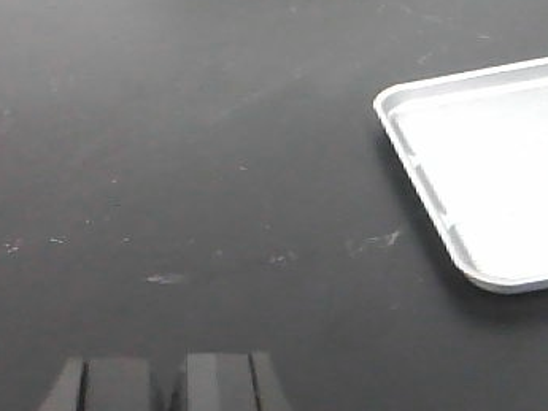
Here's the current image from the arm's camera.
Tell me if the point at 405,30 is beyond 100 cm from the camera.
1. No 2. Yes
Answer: 1
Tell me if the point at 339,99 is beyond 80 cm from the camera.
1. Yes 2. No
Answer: 2
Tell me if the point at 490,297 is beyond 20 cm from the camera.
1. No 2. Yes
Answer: 2
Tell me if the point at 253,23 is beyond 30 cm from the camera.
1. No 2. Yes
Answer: 2
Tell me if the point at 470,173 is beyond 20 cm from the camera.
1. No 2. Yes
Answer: 2
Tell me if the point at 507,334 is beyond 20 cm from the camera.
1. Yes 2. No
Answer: 1
